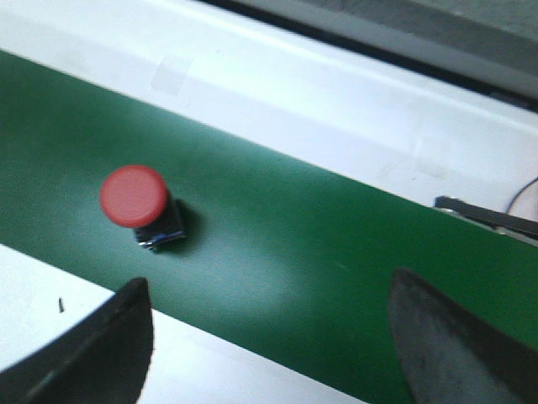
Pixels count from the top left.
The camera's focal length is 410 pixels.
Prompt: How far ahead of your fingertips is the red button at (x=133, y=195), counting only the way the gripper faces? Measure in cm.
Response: 10.8 cm

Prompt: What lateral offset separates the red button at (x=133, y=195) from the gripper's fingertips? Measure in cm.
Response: left: 7.5 cm

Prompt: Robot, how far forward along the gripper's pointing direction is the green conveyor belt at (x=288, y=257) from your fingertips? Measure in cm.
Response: 16.3 cm

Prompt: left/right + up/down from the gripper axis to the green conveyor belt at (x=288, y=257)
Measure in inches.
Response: right: 0.5 in / down: 3.0 in

